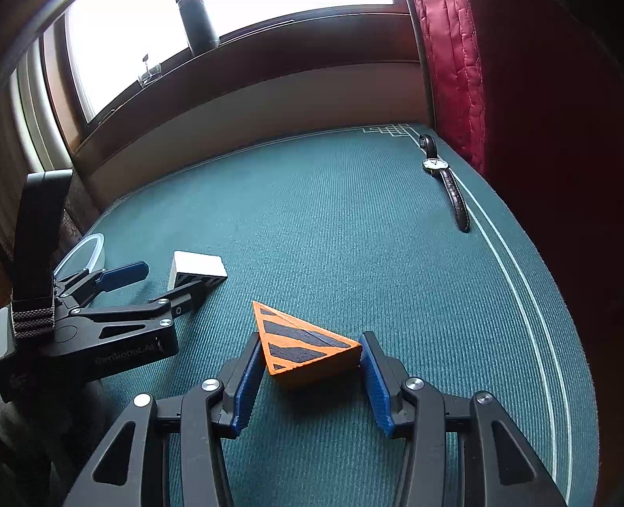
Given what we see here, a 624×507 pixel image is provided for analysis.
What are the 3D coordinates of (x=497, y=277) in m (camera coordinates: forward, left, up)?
(0.128, -0.124, -0.013)

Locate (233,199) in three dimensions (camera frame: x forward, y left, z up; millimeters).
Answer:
(274, 92, 66)

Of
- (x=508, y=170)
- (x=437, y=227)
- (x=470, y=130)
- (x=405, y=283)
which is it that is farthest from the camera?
(x=470, y=130)

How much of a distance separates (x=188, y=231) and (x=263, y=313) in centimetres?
19.0

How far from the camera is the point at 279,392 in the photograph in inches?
4.39

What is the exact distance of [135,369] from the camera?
0.440ft

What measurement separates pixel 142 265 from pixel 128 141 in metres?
0.52

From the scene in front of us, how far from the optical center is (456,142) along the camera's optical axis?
26.6 cm

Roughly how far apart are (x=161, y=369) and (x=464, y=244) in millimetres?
237

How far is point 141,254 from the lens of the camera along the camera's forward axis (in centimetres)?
24.7

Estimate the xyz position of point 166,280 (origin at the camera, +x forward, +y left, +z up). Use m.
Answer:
(0.198, 0.137, -0.023)

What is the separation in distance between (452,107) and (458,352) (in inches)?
12.23

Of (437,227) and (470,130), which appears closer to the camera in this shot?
(437,227)

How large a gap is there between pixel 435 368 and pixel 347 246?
4.15 inches

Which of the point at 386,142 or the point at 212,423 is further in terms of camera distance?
the point at 386,142

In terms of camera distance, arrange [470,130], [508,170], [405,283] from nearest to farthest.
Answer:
1. [405,283]
2. [508,170]
3. [470,130]

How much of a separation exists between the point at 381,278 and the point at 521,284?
0.10 metres

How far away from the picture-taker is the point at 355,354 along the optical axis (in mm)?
96

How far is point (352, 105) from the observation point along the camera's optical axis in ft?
1.31

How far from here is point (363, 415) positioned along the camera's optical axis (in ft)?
0.31

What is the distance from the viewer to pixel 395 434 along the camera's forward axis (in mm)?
57

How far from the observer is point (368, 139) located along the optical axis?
0.33 meters

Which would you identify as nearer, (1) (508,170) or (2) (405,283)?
(2) (405,283)
